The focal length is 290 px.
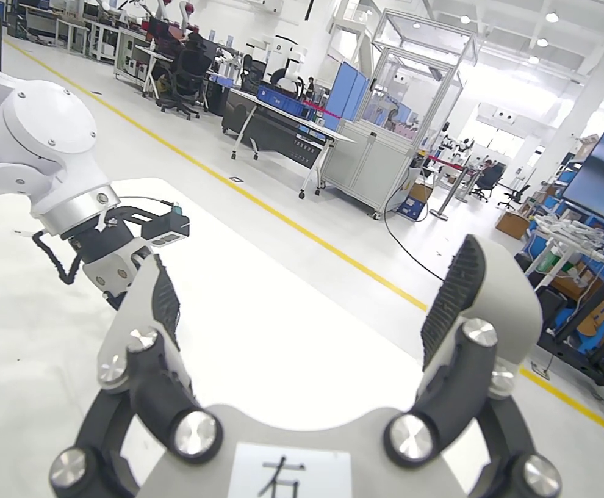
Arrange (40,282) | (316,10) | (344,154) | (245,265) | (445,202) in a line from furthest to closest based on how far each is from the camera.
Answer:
(316,10), (445,202), (344,154), (245,265), (40,282)

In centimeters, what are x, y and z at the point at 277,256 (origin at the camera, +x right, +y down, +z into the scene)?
(-16.5, 4.6, 214.4)

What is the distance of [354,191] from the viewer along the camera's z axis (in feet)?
11.90

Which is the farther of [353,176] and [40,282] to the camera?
[353,176]

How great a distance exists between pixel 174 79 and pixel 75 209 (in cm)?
517.0

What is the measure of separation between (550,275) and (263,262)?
3002 mm

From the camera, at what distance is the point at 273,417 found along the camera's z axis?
1.237 ft

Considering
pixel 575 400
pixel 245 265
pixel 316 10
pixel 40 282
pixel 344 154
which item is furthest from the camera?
pixel 316 10

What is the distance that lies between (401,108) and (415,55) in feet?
1.85

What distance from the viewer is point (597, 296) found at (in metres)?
1.80

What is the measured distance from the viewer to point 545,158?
5870mm

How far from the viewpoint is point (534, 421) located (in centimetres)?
157.9

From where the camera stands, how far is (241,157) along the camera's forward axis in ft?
12.43

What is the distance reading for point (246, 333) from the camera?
474 mm

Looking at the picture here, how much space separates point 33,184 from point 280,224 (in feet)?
7.67

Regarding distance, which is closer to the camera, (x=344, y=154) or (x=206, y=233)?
(x=206, y=233)

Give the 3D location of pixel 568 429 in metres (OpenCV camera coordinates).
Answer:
(1.542, 1.047, 1.597)

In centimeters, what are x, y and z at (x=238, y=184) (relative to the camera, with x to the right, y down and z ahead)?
(-64.0, -68.2, 300.8)

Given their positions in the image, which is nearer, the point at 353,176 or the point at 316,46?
the point at 353,176

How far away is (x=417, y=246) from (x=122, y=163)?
3079 mm

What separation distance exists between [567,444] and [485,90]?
7021 mm

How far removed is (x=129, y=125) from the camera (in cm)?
333.7

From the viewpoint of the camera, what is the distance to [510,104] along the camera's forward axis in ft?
19.97
